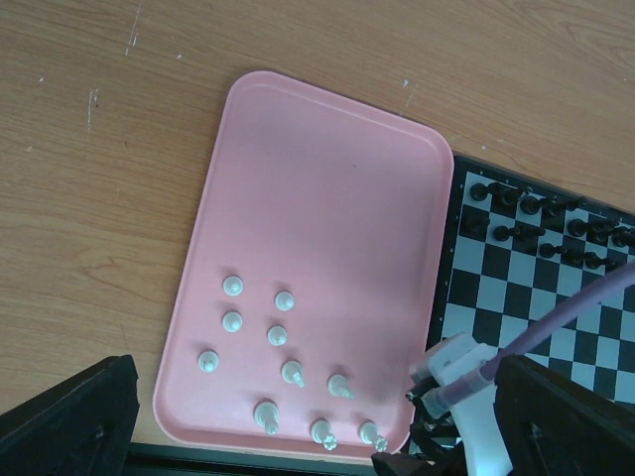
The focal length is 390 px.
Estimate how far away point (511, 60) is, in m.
0.42
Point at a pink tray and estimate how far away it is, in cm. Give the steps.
Pixel: (327, 190)
Edge pixels: (271, 450), (357, 102)
Apparent span = sqrt((357 - 271)^2 + (450 - 102)^2) = 358 px
Actual span: about 30.8 cm
Distance from the camera = focal length * actual span / apparent span = 390 * 30.8 / 358 = 33.6 cm
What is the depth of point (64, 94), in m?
0.29
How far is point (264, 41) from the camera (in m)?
0.34
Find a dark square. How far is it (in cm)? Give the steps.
Pixel: (463, 287)
Edge pixels: (461, 305), (467, 271)
Apparent span = sqrt((467 - 461)^2 + (305 - 271)^2) = 35 px
Actual span: about 3.2 cm
Distance from the camera = focal length * actual span / apparent span = 390 * 3.2 / 35 = 35.7 cm
